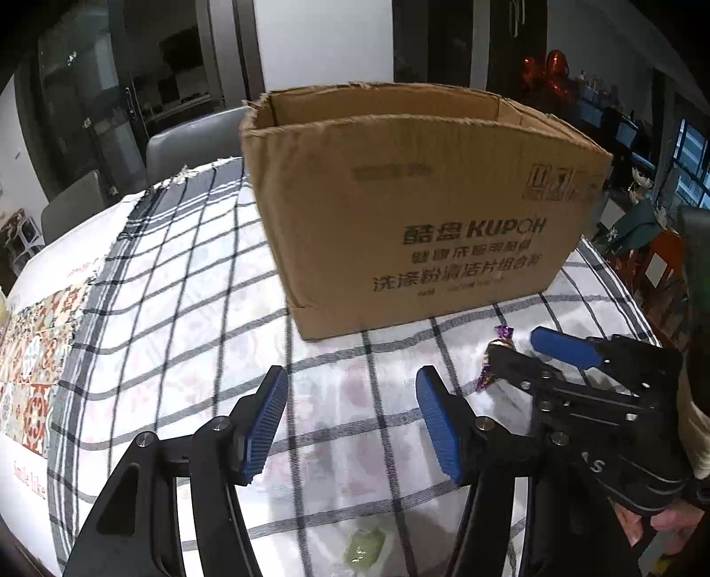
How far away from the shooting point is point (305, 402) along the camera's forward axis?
173mm

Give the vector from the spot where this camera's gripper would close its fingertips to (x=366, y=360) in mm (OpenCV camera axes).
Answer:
(11, 7, 61)

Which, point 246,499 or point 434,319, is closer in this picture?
point 246,499

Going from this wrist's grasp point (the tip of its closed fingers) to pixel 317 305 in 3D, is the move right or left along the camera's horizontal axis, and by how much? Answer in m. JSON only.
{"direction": "left", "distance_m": 0.021}

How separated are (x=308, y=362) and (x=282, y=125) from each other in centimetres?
19.6

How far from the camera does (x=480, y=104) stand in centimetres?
19.7

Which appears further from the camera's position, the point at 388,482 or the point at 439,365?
the point at 439,365

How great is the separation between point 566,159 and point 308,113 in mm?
197

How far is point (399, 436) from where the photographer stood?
0.156 m

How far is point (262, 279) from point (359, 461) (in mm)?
180

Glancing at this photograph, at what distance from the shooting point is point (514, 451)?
62 millimetres

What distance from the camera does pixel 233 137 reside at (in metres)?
0.494

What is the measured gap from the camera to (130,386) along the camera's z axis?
0.581 ft

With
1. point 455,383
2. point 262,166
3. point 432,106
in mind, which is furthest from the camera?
point 432,106

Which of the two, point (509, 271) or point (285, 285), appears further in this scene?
point (509, 271)

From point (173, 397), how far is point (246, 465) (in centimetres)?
15.7

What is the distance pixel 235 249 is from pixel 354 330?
17.2cm

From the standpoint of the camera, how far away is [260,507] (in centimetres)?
12.7

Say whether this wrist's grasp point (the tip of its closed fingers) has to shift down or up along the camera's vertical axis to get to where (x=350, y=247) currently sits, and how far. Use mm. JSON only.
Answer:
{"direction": "up", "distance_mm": 62}

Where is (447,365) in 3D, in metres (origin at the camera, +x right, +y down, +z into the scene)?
(0.069, 0.046, 0.184)

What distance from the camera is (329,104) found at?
0.611 ft

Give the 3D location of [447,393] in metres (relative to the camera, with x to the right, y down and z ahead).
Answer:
(0.036, 0.035, 0.095)

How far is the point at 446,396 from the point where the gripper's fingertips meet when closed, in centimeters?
5.1

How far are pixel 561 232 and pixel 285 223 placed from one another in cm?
18.8

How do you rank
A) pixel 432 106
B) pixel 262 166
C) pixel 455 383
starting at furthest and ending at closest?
pixel 432 106, pixel 455 383, pixel 262 166

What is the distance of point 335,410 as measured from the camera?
0.169m

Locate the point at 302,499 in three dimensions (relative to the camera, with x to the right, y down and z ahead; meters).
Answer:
(-0.030, 0.119, 0.132)
